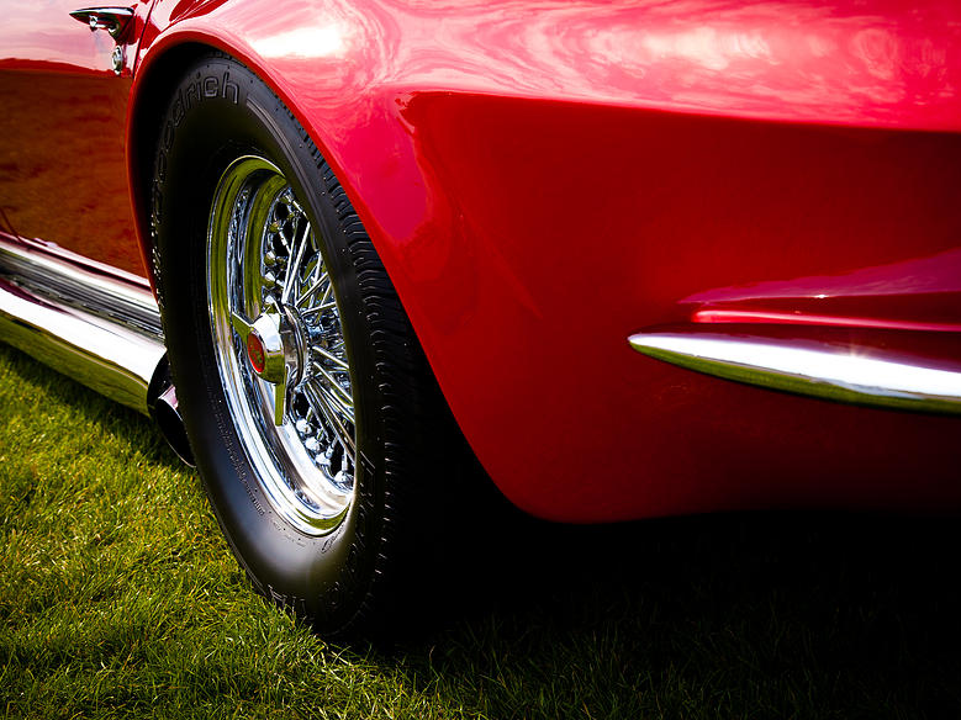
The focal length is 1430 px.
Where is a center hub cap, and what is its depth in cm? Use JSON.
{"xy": [268, 348], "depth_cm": 148.9}
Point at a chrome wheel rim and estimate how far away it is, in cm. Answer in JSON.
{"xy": [281, 348], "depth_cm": 148.6}
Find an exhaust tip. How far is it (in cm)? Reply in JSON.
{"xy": [168, 412], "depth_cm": 162.9}
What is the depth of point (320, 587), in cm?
138.5
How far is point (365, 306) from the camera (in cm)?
121.9
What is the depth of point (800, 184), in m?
1.02
